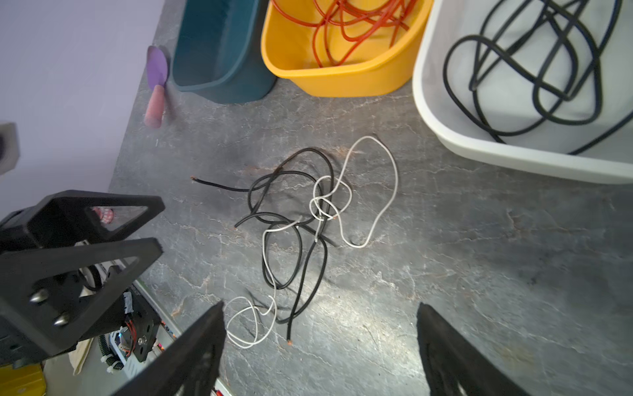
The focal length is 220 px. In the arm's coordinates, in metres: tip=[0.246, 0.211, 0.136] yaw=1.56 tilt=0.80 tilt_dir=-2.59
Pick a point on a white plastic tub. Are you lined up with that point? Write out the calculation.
White plastic tub: pixel (447, 23)
Going straight down, the gripper lands at: (384, 273)
Gap right in the picture ≈ 0.067 m
Gap up in the picture ≈ 0.174 m
Picture right, in the arm's axes = (cos(yaw), sin(yaw)) = (cos(1.56), sin(1.56)) = (0.011, 1.000)
Picture up, in the arm's axes = (-sin(yaw), cos(yaw)) = (-1.000, 0.011)
Move = gap right * picture right + gap up * picture up = 0.067 * (0.011, 1.000) + 0.174 * (-1.000, 0.011) = (-0.173, 0.069) m
Target = tip + move = (0.246, 0.211) + (-0.173, 0.069) = (0.073, 0.280) m
Length of the move = sqrt((-0.173)^2 + 0.069^2) = 0.186 m
Lined up (within 0.02 m)? 0.186 >= 0.02, so no
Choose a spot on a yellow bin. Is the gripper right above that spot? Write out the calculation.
Yellow bin: pixel (376, 70)
Going straight down, the gripper lands at: (384, 273)
Gap right in the picture ≈ 0.015 m, after correcting for the viewing angle (in raw pixels, the point is left of the landing spot)
Gap up in the picture ≈ 0.153 m
Picture right, in the arm's axes = (cos(yaw), sin(yaw)) = (cos(1.56), sin(1.56)) = (0.011, 1.000)
Picture up, in the arm's axes = (-sin(yaw), cos(yaw)) = (-1.000, 0.011)
Move = gap right * picture right + gap up * picture up = 0.015 * (0.011, 1.000) + 0.153 * (-1.000, 0.011) = (-0.153, 0.017) m
Target = tip + move = (0.246, 0.211) + (-0.153, 0.017) = (0.093, 0.228) m
Length of the move = sqrt((-0.153)^2 + 0.017^2) = 0.154 m
Lined up (within 0.02 m)? 0.154 >= 0.02, so no
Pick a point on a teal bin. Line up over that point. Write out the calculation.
Teal bin: pixel (218, 68)
Going straight down, the gripper lands at: (384, 273)
Gap right in the picture ≈ -0.251 m
Gap up in the picture ≈ 0.289 m
Picture right, in the arm's axes = (cos(yaw), sin(yaw)) = (cos(1.56), sin(1.56)) = (0.011, 1.000)
Picture up, in the arm's axes = (-sin(yaw), cos(yaw)) = (-1.000, 0.011)
Move = gap right * picture right + gap up * picture up = -0.251 * (0.011, 1.000) + 0.289 * (-1.000, 0.011) = (-0.292, -0.248) m
Target = tip + move = (0.246, 0.211) + (-0.292, -0.248) = (-0.046, -0.037) m
Length of the move = sqrt((-0.292)^2 + (-0.248)^2) = 0.383 m
Lined up before the move (within 0.02 m)? 0.383 >= 0.02, so no
